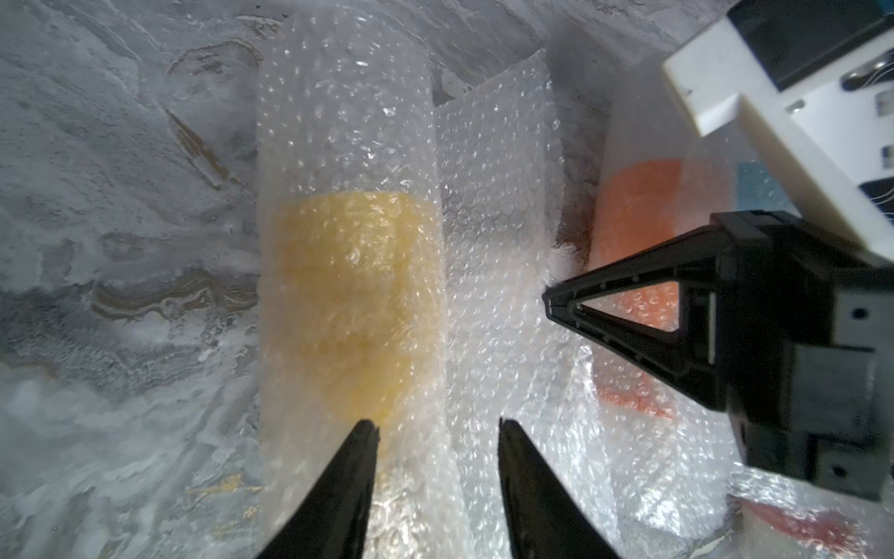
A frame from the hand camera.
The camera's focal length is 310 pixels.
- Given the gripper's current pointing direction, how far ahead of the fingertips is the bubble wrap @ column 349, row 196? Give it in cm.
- It's 7 centimeters.
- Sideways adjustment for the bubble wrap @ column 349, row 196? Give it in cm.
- 4 centimeters left, approximately.
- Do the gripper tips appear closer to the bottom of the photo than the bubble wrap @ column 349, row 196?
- Yes.
